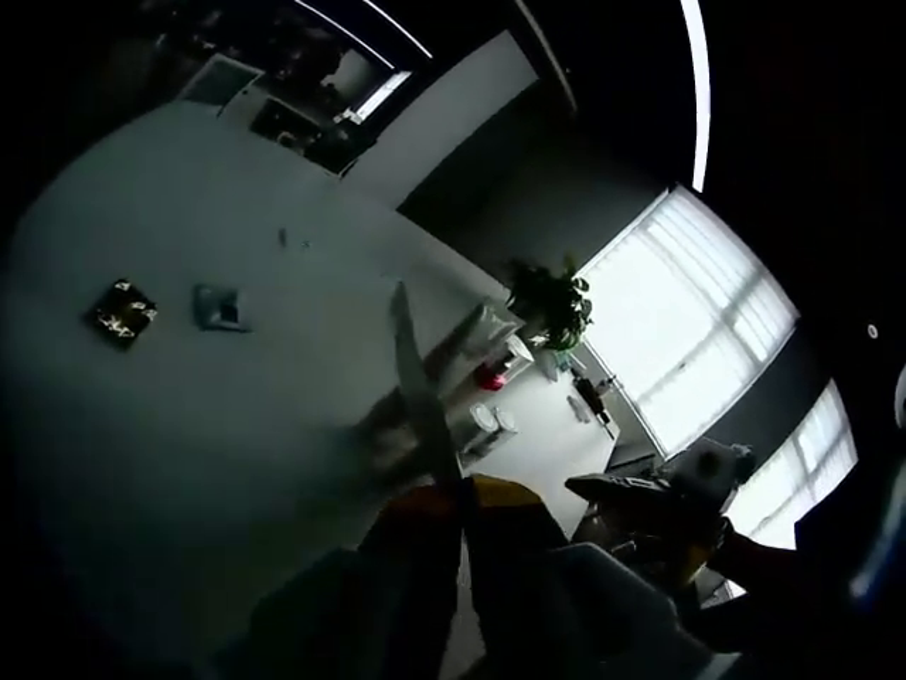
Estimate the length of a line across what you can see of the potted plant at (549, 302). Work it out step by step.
Actual size ≈ 30.5 cm
Edges: (547, 268), (553, 349)
Size in the image = √((553 − 547)² + (349 − 268)²) = 81 px
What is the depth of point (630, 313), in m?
2.21
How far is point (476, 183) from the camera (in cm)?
295.1
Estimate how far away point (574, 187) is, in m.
2.54
